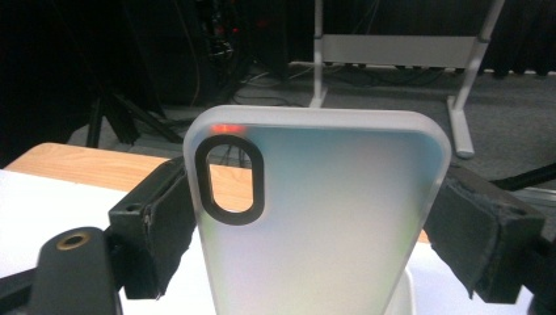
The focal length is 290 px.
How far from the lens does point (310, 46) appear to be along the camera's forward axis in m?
1.871

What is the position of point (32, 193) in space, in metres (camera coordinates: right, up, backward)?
(-0.373, -0.056, -0.430)

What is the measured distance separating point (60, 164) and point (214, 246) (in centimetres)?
55.0

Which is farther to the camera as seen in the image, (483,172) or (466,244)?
(483,172)

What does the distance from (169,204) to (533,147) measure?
170.2cm

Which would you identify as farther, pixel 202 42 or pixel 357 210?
pixel 202 42

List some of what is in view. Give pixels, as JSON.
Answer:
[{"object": "frosted clear phone case", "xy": [315, 217]}]

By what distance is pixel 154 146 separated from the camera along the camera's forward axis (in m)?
1.551

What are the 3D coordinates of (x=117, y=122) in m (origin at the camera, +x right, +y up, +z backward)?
(-0.825, 0.175, -1.464)

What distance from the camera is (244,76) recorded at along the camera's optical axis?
2007 mm

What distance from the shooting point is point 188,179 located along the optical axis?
0.078m

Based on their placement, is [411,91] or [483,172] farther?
[411,91]

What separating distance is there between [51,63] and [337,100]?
1407 millimetres

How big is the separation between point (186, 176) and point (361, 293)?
2.81 inches

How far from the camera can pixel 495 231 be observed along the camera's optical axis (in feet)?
0.209

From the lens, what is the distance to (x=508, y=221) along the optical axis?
0.061 metres

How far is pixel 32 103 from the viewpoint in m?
1.137

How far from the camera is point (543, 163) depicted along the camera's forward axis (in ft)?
3.991
